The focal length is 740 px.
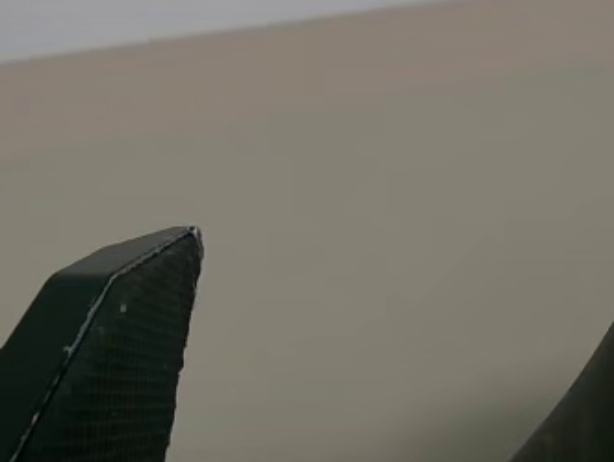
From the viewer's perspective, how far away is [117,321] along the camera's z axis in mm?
75

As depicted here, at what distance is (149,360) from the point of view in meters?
0.09

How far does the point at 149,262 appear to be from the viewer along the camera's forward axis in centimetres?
8.5

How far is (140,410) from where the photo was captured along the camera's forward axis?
3.24 inches

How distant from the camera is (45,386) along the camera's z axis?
0.215 feet

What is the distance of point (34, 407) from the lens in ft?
0.21

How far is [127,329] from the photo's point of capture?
0.254ft
